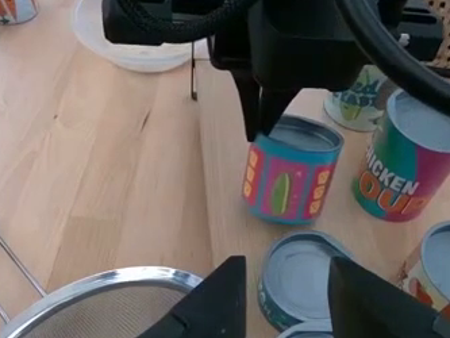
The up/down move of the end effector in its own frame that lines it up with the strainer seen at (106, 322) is twelve centimetres down.
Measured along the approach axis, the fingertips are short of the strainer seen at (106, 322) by sixteen centimetres.
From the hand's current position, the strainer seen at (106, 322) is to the left.
